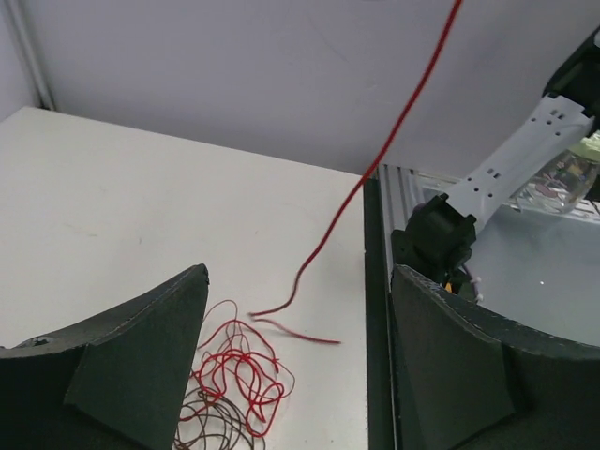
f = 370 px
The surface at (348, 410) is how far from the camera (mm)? Around 430 millimetres.
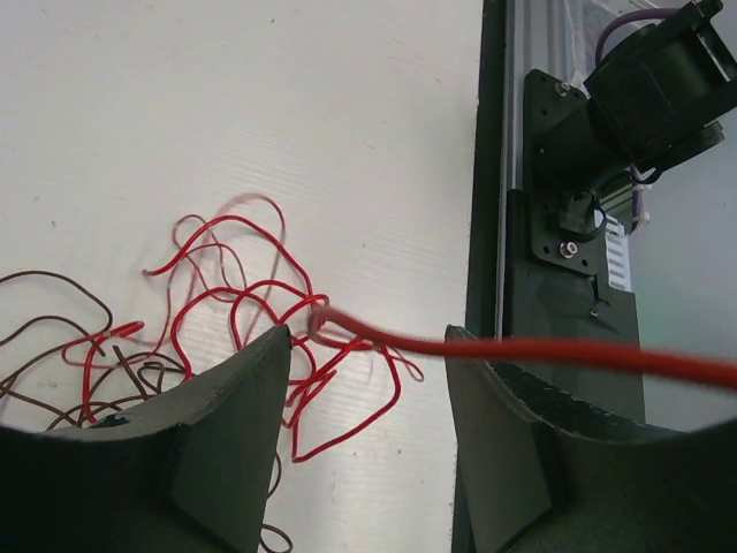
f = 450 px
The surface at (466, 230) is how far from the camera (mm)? Around 350 millimetres.
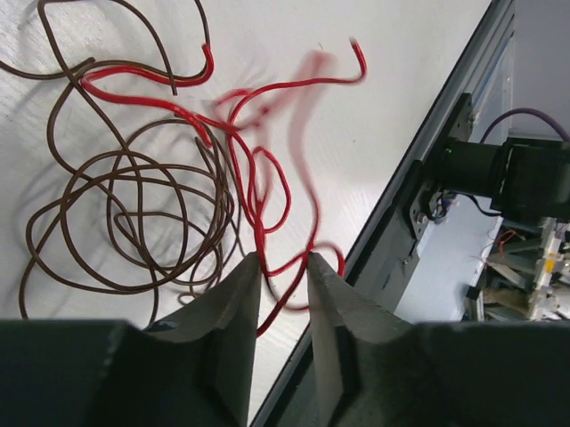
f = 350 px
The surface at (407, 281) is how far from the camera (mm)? Around 460 millimetres.
